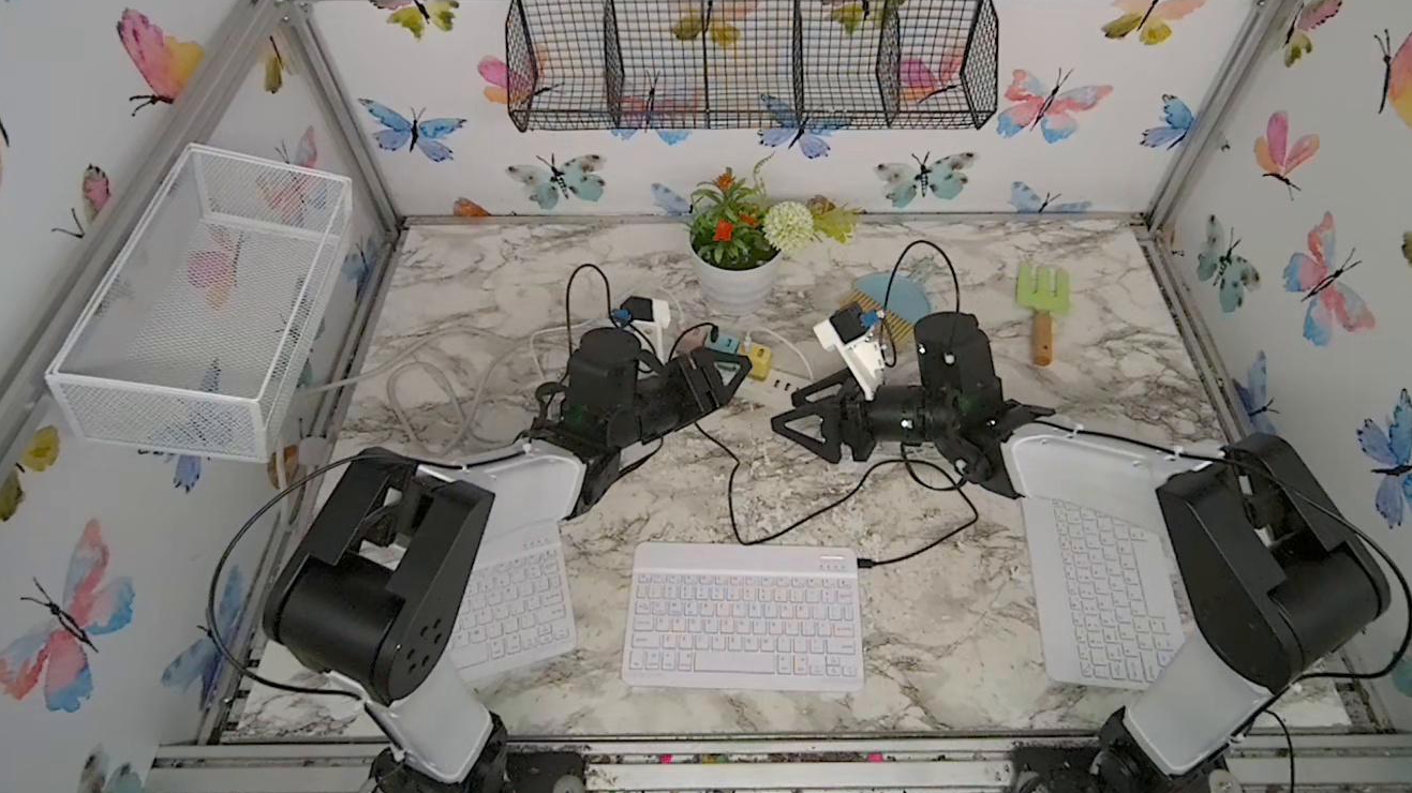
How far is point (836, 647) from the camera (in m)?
0.84
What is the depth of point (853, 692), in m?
0.81
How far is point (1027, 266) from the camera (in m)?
1.18
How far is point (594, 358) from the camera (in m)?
0.73
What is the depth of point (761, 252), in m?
1.07
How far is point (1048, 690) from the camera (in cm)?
81.8
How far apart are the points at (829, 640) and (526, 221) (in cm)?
76.0
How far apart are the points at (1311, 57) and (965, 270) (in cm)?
47.8
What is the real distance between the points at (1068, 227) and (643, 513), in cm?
77.0
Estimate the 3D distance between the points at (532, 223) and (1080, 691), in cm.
94.2
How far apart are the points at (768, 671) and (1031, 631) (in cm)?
28.2
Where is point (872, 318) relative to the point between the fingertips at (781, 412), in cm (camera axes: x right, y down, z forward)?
8.6, -10.1, -6.7
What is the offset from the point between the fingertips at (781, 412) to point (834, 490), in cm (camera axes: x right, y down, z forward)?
6.9, 10.6, 9.7
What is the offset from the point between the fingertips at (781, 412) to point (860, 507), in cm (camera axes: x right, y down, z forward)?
9.7, 12.3, 8.2
